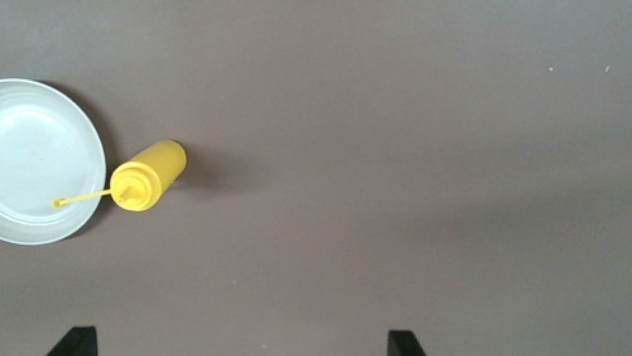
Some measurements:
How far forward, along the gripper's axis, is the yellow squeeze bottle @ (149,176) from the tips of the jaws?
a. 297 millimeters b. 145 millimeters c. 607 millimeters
a. 297 millimeters
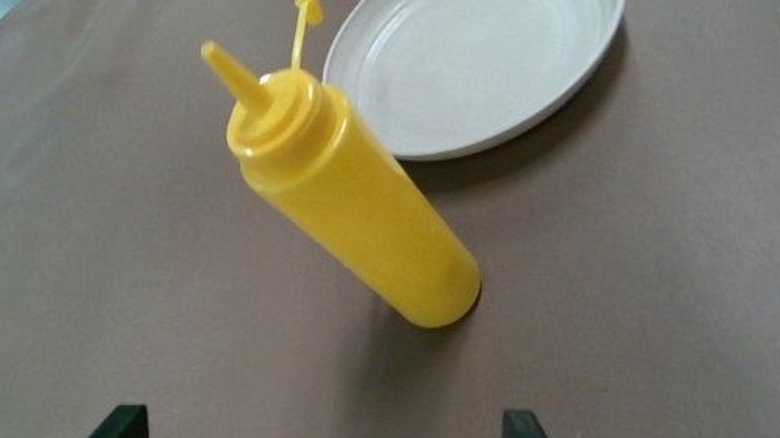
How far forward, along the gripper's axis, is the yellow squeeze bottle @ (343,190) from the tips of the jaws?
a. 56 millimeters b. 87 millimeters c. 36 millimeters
a. 56 millimeters
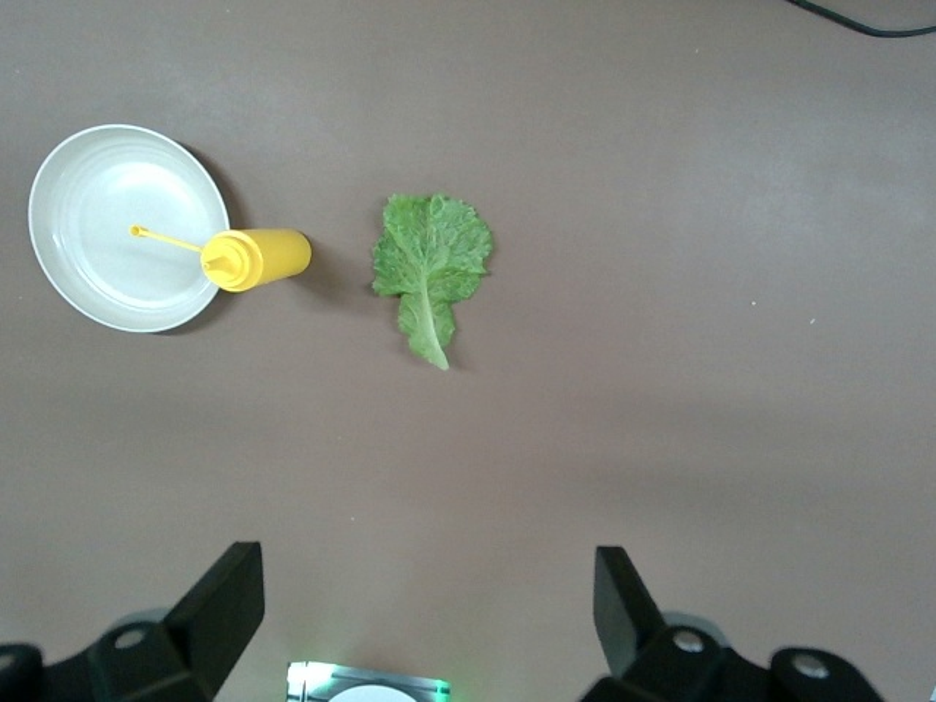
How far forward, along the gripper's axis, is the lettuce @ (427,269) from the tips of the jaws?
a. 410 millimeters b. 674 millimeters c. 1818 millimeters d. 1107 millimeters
a. 410 millimeters
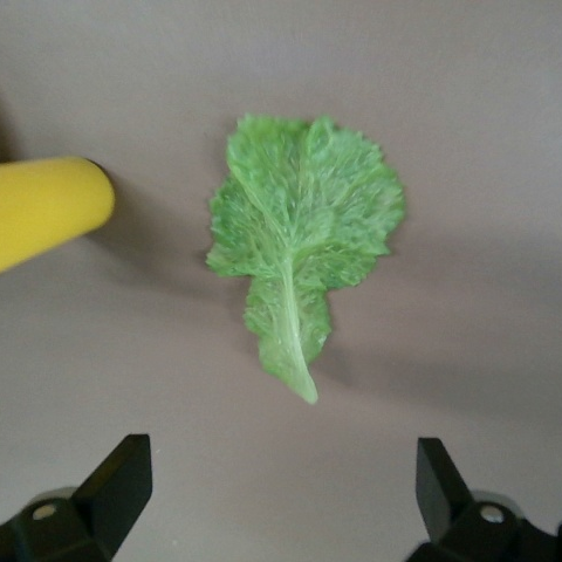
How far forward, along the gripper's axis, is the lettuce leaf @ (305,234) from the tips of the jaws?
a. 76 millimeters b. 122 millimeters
b. 122 millimeters
